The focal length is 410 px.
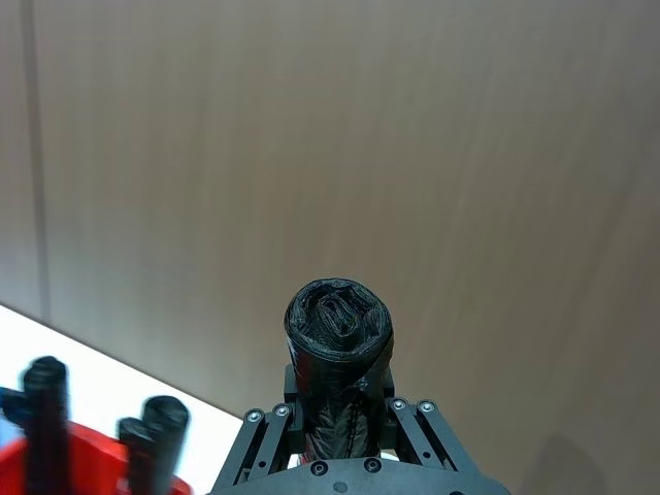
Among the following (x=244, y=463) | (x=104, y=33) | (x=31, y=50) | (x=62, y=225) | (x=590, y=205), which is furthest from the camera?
(x=62, y=225)

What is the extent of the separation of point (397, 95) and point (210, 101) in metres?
0.20

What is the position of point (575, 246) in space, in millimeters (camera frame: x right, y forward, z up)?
(215, 350, 1)

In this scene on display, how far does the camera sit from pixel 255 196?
0.45 m

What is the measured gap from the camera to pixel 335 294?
141 mm

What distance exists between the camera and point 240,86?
0.42m

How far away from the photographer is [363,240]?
0.42 meters

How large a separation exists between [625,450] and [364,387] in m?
0.40

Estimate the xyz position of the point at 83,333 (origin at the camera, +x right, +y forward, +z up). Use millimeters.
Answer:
(-379, 622, -132)

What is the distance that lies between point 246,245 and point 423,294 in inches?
8.13

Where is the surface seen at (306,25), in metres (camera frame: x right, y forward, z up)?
(-0.020, 0.383, 0.212)

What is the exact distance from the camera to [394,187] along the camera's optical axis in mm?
394

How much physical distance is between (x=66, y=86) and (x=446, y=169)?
18.80 inches

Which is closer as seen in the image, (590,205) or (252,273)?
(590,205)

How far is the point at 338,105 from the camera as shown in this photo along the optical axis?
1.288ft

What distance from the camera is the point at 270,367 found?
0.51 meters

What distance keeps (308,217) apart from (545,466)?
0.35 m

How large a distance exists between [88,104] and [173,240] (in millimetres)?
200

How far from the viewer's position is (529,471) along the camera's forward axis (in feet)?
1.38

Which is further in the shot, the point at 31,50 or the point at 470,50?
the point at 31,50

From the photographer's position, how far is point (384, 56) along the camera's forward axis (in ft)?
1.20

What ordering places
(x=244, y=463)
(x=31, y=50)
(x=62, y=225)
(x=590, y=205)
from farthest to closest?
(x=62, y=225)
(x=31, y=50)
(x=590, y=205)
(x=244, y=463)

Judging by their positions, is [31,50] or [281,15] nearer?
[281,15]
